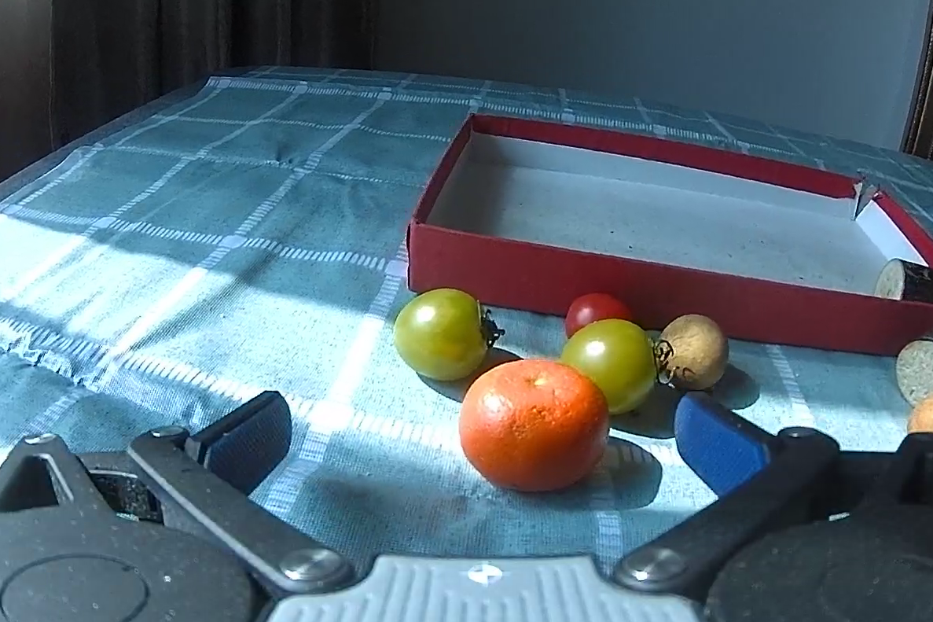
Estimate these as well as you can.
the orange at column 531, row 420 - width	1.7 inches
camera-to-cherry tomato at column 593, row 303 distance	9.1 inches
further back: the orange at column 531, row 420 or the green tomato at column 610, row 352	the green tomato
